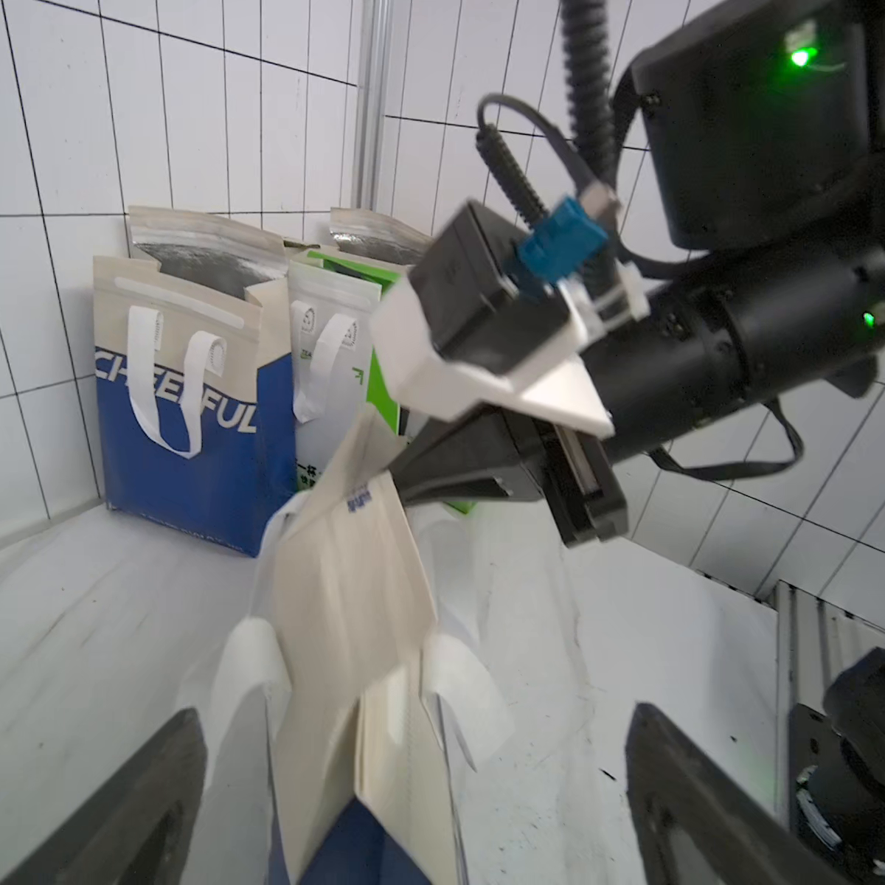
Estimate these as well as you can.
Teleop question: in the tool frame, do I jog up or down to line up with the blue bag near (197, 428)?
down
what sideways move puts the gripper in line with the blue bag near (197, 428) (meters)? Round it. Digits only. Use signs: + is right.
-0.19
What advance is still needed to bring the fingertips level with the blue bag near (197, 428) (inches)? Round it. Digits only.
15
